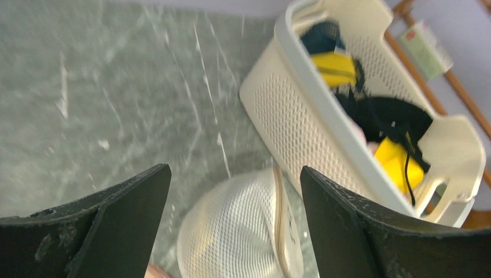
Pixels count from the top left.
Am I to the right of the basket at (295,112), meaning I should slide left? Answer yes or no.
No.
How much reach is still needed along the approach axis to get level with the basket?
Around 178 millimeters.
